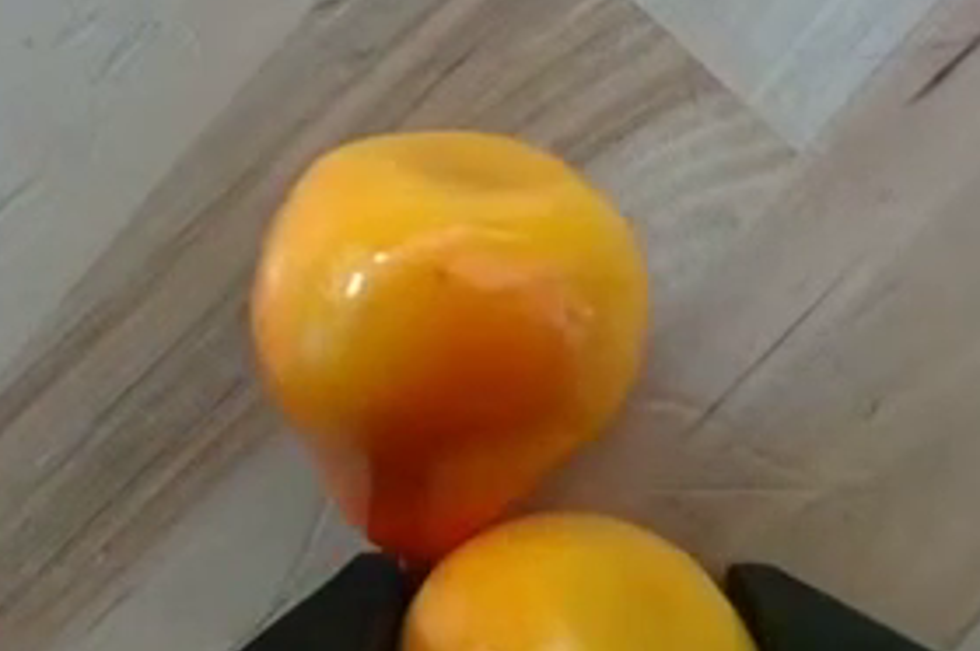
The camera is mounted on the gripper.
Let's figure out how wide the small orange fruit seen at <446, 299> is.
~27 mm
